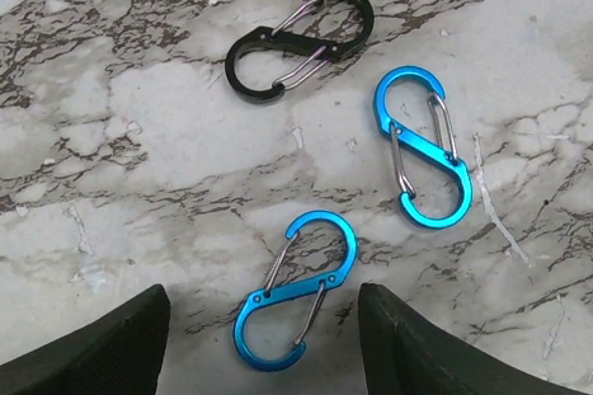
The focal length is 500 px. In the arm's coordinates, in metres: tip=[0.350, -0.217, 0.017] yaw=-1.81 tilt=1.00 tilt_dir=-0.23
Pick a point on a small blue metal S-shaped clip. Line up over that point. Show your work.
Small blue metal S-shaped clip: at (295, 291)
Where the gripper would land: (263, 295)
Gap right in the image ≈ 0.009 m
Gap up in the image ≈ 0.001 m
Image right, in the arm's axes = (cos(yaw), sin(yaw)) = (cos(-1.81), sin(-1.81)) = (-0.237, -0.972)
Image up, in the arm's axes = (-sin(yaw), cos(yaw)) = (0.972, -0.237)
Move = gap right * image right + gap up * image up = 0.009 * (-0.237, -0.972) + 0.001 * (0.972, -0.237) = (-0.001, -0.009) m
Goal = tip + move = (0.350, -0.217) + (-0.001, -0.009) = (0.349, -0.226) m
Length of the move = sqrt((-0.001)^2 + (-0.009)^2) = 0.009 m
Lined up already (within 0.02 m)? 0.009 < 0.02, so yes
